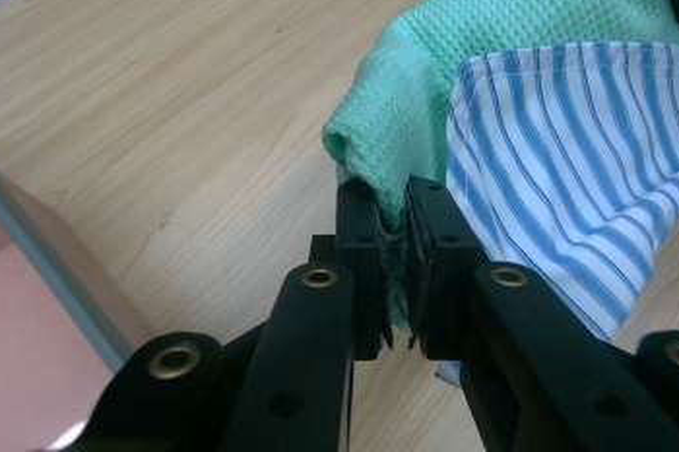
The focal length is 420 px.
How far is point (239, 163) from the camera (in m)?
0.260
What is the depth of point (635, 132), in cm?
12.2
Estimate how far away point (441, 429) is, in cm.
20.0
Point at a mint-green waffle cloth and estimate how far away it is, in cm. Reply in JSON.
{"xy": [472, 20], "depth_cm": 11.9}
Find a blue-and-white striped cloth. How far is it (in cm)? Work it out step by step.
Position in the image: (600, 132)
Endpoints: (491, 54), (678, 217)
Apparent size = sqrt((678 - 491)**2 + (217 - 54)**2) = 248 px
True size ~ 7.1 cm
Depth = focal length * true size / apparent size = 420 * 7.1 / 248 = 12.0 cm
